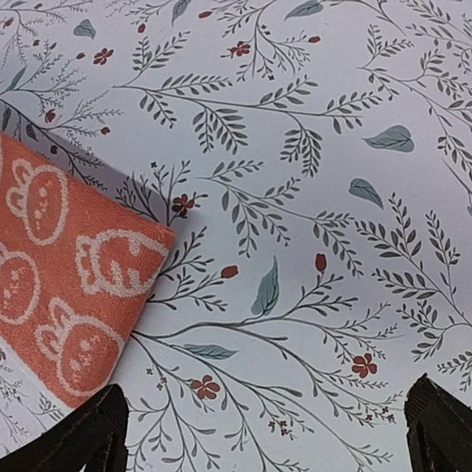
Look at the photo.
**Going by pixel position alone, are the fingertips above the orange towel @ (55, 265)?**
No.

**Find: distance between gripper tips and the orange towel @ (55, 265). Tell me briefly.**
Roughly 15.2 cm.

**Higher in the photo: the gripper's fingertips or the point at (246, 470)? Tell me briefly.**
The gripper's fingertips are higher in the photo.

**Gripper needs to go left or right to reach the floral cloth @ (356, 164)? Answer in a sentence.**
That's right.

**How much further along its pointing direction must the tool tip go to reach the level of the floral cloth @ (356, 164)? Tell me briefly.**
Around 12.4 cm forward.

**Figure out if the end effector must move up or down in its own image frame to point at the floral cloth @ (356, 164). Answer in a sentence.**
Head up to aim at the floral cloth @ (356, 164).

